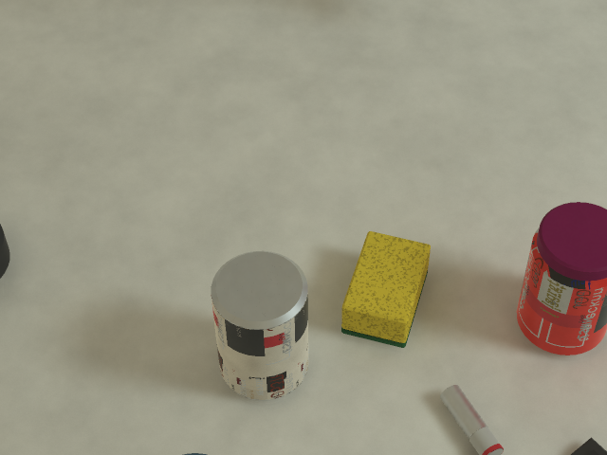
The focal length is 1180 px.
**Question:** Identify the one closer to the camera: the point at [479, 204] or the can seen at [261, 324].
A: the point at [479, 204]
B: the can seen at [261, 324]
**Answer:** B

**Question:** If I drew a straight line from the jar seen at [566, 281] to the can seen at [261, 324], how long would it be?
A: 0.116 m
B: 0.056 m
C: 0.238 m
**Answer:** C

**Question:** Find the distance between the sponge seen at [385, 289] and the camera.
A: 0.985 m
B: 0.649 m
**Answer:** A

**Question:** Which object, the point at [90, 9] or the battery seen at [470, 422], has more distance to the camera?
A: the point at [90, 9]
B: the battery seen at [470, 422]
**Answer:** A

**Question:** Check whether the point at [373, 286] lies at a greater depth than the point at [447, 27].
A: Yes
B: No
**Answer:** B

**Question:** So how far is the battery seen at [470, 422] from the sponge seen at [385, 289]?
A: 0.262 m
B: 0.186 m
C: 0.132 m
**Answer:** C

